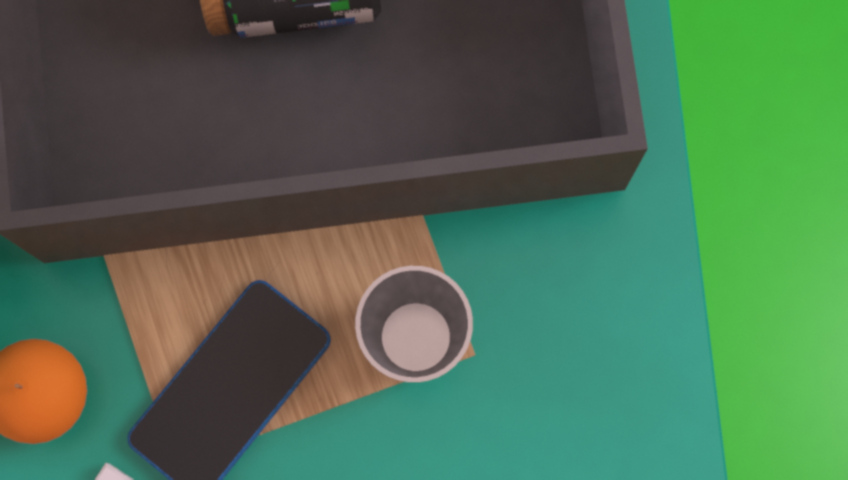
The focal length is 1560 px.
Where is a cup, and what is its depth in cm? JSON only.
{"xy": [414, 323], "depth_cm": 105.0}
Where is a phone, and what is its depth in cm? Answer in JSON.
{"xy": [230, 386], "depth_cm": 104.0}
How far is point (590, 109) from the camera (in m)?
1.079
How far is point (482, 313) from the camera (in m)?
1.057
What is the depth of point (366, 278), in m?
1.060
